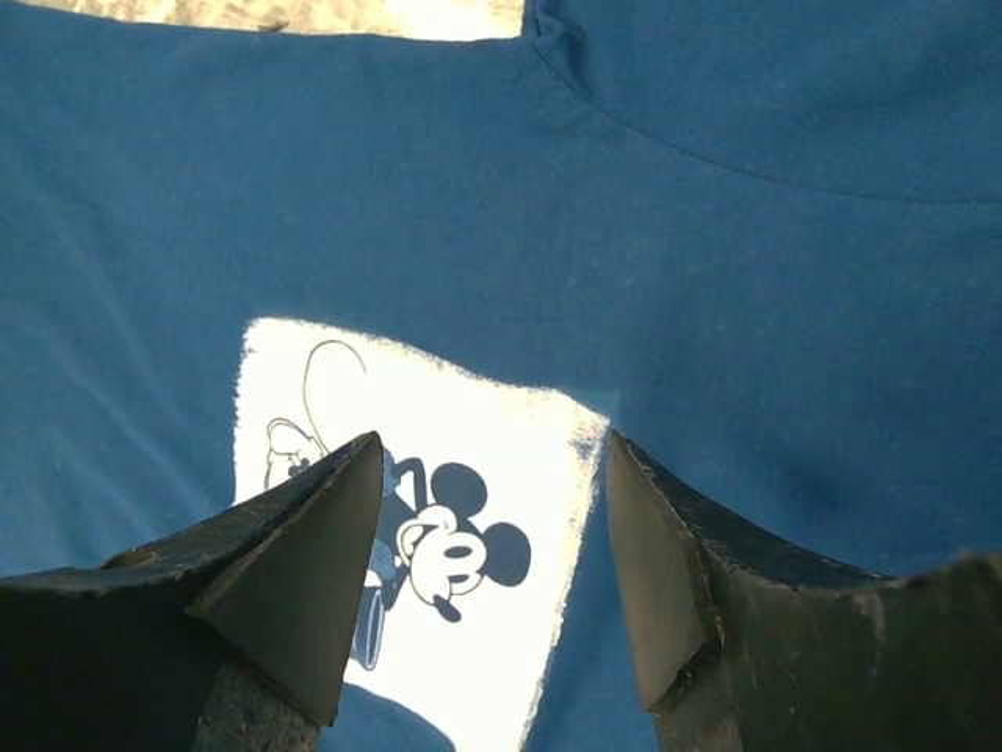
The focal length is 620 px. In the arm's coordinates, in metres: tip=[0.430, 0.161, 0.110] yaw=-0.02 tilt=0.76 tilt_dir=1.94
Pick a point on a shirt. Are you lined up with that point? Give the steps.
Shirt: at (752, 282)
Spot straight below the gripper: (582, 380)
Offset right in the picture ≈ 0.057 m
Offset up in the picture ≈ 0.037 m
Picture right, in the arm's axes = (cos(yaw), sin(yaw)) = (cos(-0.02), sin(-0.02)) = (1.000, -0.020)
Picture up, in the arm's axes = (-sin(yaw), cos(yaw)) = (0.020, 1.000)
Move = offset right × picture right + offset up × picture up = 0.057 × (1.000, -0.020) + 0.037 × (0.020, 1.000) = (0.058, 0.036) m
Target = tip + move = (0.430, 0.161) + (0.058, 0.036) = (0.488, 0.197) m
Distance to move = √(0.058² + 0.036²) = 0.068 m
Lined up (within 0.02 m)? 0.068 ≥ 0.02, so no
